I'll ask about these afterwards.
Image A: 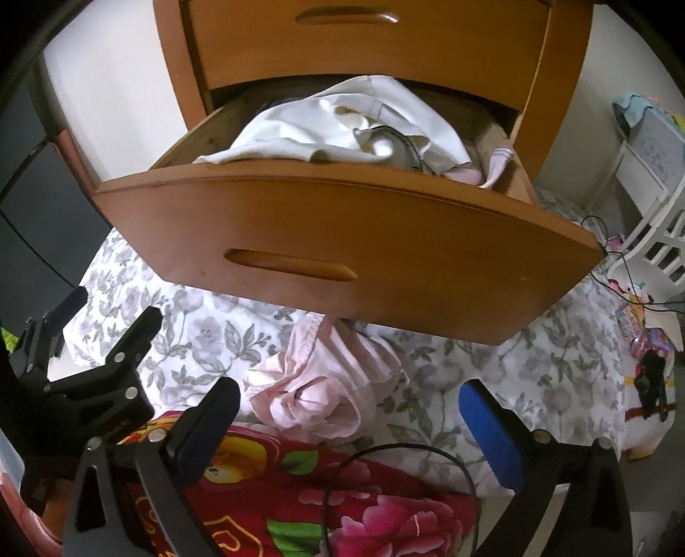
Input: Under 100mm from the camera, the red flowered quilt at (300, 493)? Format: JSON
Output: {"value": false}
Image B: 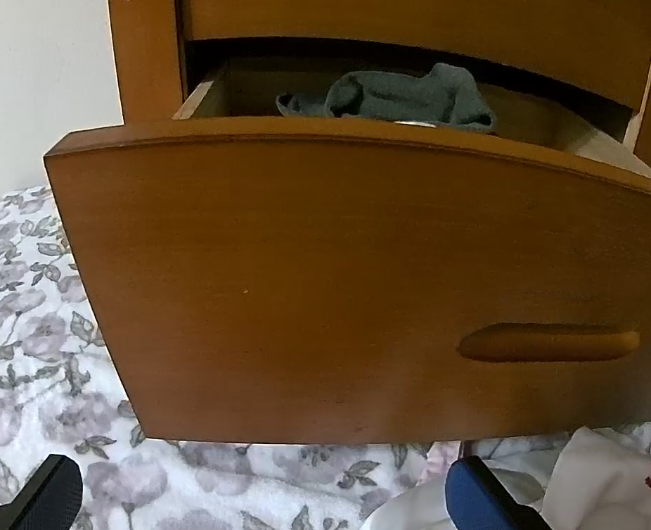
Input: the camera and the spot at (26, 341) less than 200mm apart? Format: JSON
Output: {"value": false}
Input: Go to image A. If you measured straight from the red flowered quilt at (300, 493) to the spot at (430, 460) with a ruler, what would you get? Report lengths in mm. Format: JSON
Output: {"value_mm": 182}
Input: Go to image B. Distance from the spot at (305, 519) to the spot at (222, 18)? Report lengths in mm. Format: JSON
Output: {"value_mm": 362}
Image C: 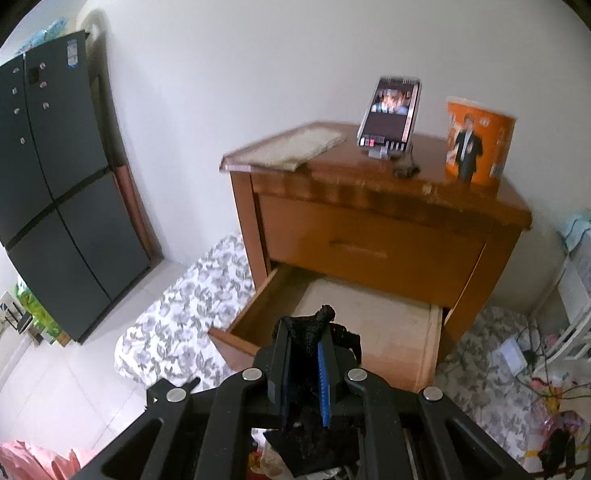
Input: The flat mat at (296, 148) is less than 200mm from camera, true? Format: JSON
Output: {"value": false}
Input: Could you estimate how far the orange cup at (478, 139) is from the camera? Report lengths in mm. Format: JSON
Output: {"value_mm": 233}
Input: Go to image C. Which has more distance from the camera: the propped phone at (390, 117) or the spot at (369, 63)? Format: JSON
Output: {"value": "spot at (369, 63)"}
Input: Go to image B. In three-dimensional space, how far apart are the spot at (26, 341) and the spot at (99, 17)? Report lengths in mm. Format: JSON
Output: {"value_mm": 537}
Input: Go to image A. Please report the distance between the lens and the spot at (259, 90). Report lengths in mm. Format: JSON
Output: {"value_mm": 291}
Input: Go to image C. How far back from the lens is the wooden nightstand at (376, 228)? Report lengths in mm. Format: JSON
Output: {"value_mm": 358}
